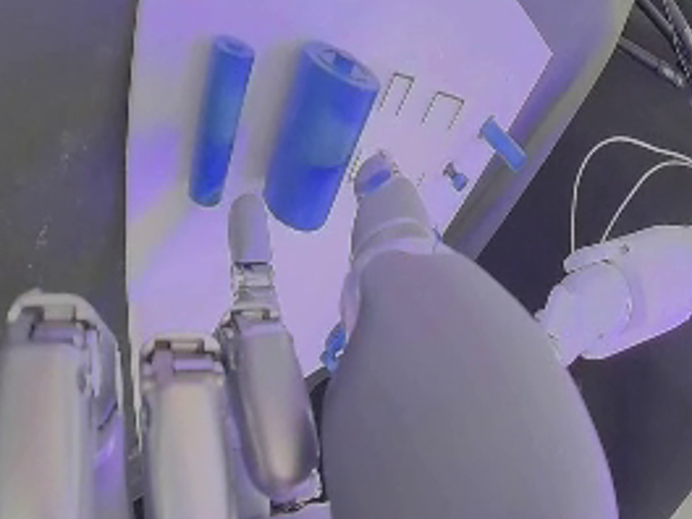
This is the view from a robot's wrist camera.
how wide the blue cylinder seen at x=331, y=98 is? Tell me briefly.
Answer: I'd estimate 0.029 meters.
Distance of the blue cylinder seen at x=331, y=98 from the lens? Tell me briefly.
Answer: 0.117 meters from the camera.
